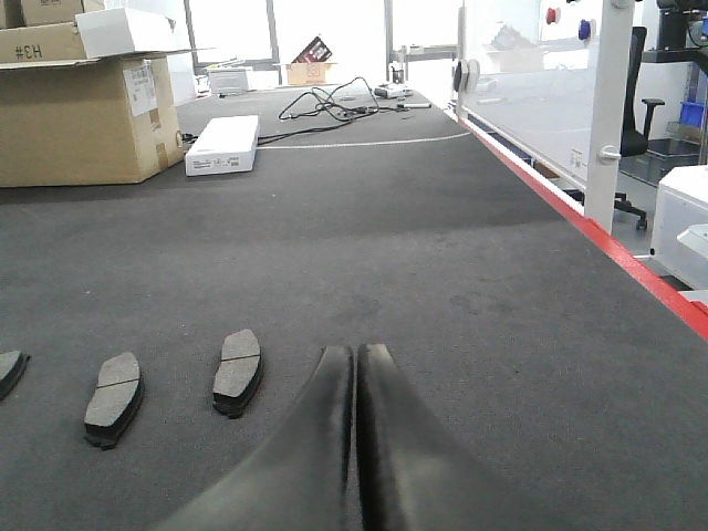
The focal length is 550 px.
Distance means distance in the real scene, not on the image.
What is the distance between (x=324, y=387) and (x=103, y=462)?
1.150ft

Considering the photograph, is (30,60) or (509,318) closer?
(509,318)

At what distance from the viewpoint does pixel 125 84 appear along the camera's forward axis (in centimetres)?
109.0

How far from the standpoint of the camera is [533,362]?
45.8 cm

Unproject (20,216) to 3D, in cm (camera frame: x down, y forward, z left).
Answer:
(-5.9, 97.7, 58.5)

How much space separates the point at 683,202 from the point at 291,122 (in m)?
1.208

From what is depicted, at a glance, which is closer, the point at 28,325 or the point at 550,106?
the point at 28,325

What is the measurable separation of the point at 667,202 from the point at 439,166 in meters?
0.591

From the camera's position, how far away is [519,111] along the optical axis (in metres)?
1.197

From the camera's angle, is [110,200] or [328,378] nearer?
[328,378]

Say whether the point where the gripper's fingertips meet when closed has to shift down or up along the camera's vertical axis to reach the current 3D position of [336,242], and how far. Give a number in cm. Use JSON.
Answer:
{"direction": "up", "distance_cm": 3.9}

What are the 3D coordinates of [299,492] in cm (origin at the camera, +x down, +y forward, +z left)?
(2.9, 6.6, 0.6)

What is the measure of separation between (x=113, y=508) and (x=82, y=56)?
0.997 metres

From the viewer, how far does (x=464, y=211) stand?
0.849m

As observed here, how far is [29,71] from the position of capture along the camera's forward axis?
1062 mm

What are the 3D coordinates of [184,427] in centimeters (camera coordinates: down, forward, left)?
(13.1, 40.8, 12.4)

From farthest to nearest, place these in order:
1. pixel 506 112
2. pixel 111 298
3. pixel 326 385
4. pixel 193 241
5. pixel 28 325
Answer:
pixel 506 112
pixel 193 241
pixel 111 298
pixel 28 325
pixel 326 385

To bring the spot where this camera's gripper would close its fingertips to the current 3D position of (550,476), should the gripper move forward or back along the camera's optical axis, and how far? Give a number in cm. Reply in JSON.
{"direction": "forward", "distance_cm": 22.5}

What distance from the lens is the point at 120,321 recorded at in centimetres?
57.2

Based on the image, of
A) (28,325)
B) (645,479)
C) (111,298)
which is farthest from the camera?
(111,298)

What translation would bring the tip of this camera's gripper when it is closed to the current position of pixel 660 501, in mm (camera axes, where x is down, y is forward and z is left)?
(117, 203, -179)

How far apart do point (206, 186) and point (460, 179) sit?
49.8 centimetres

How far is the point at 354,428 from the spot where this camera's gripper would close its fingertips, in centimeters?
1.1

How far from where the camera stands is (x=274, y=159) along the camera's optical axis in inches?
51.87

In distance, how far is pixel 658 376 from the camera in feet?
1.420

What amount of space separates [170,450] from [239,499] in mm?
359

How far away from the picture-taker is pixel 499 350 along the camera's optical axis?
479 mm
